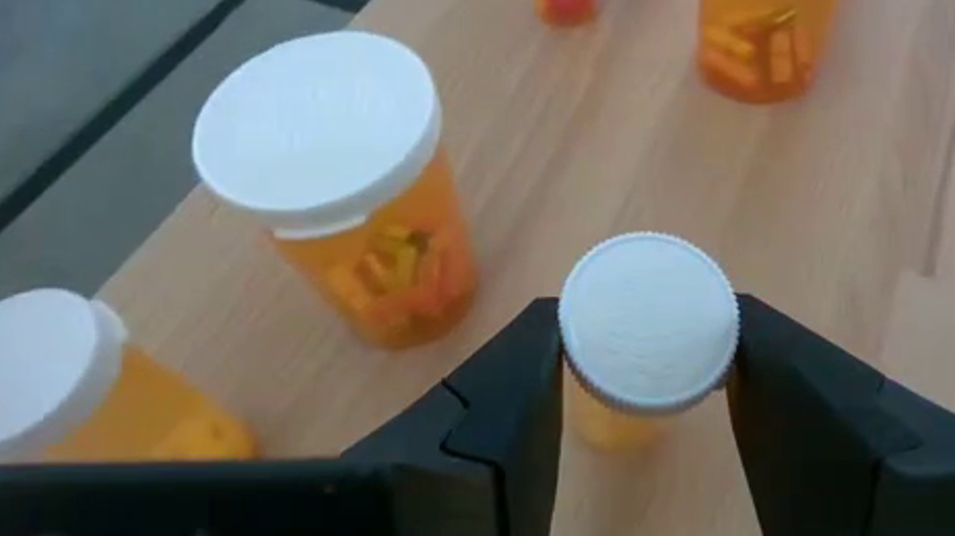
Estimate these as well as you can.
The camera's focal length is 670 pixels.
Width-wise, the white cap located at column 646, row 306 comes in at 25 mm.
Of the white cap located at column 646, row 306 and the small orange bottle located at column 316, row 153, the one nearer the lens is the white cap.
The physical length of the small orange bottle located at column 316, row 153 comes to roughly 71 mm.
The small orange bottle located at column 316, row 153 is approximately 41 mm in width.
